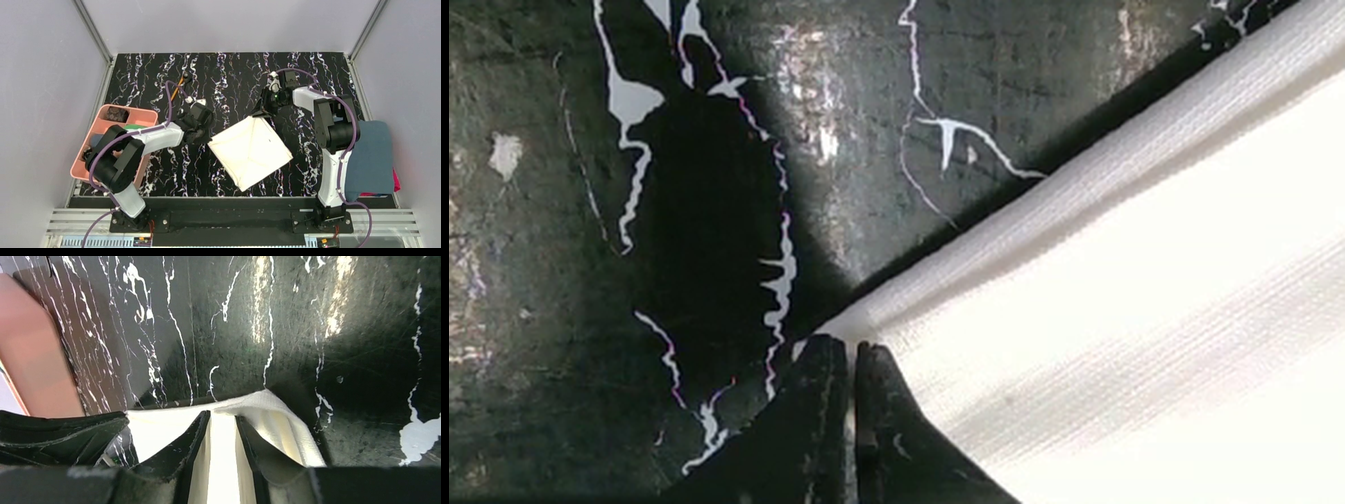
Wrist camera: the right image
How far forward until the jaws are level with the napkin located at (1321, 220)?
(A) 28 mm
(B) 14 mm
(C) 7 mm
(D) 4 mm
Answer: A
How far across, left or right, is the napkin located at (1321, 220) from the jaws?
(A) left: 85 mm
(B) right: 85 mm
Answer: B
